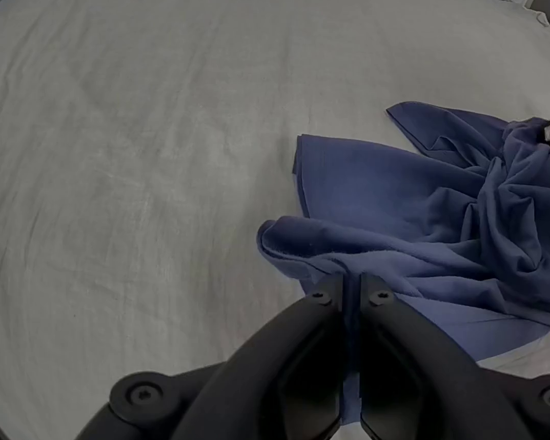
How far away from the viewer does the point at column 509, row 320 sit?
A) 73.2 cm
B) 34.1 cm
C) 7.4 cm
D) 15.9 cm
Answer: D)
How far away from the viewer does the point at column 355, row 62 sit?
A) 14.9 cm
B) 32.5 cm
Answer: B)
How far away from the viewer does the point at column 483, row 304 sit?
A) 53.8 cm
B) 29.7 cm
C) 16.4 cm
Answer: C)
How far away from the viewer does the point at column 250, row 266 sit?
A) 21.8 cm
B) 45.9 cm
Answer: A)
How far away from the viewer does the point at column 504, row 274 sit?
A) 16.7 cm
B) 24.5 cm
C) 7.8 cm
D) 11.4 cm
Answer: A)
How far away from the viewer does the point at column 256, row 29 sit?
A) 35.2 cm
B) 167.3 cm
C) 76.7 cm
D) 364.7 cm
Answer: A)
